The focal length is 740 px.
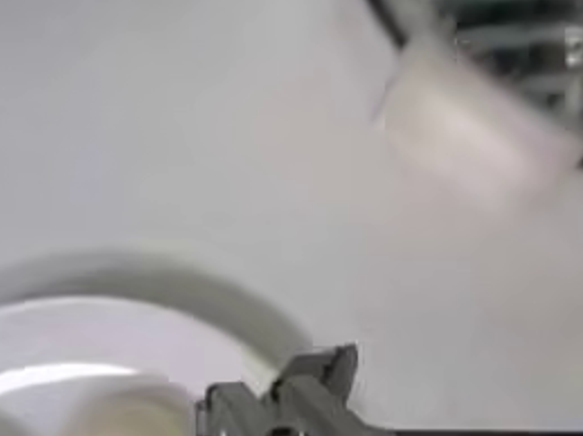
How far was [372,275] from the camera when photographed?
485 millimetres

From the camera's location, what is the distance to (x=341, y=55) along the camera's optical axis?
0.49 meters

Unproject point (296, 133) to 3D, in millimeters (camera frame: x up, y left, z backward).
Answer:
(55, -5, -487)

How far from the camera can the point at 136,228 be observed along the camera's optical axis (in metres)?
0.49

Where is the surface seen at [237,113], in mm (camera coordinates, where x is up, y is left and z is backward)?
(67, 32, -487)

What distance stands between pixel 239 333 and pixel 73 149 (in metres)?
0.15

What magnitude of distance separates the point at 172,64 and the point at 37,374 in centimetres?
20.1

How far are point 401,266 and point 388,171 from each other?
0.06m

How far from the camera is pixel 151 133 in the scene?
48.8 centimetres

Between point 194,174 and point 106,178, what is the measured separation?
0.169ft

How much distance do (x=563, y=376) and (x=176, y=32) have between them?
1.118 feet

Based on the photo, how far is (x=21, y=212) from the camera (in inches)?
19.27

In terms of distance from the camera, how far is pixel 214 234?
1.599 feet

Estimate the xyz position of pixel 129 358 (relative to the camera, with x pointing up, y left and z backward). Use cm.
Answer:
(-8.3, 9.2, -47.7)

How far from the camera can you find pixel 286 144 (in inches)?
19.16

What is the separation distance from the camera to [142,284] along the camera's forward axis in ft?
1.60

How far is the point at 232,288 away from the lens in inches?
19.17

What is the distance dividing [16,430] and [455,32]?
34.4 cm
